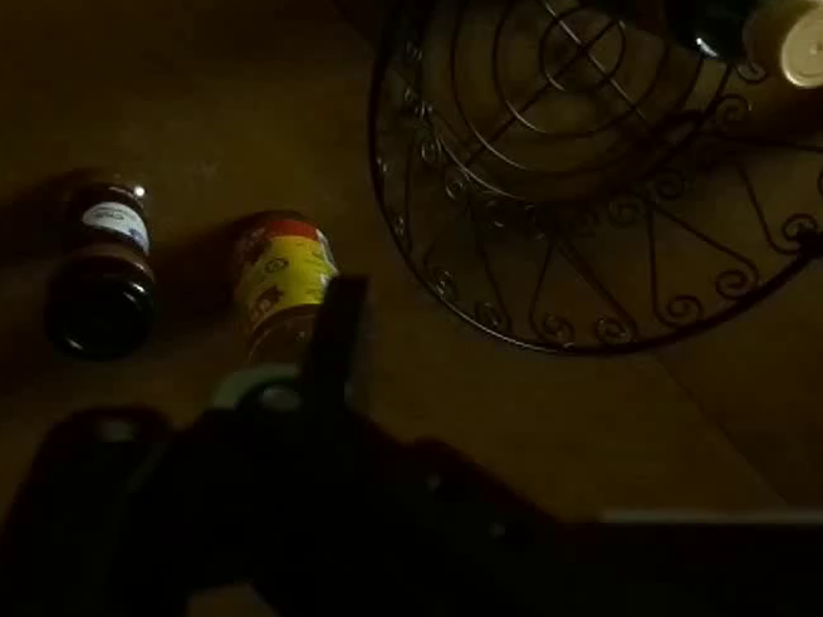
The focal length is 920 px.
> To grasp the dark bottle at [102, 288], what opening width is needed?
around 1.6 inches
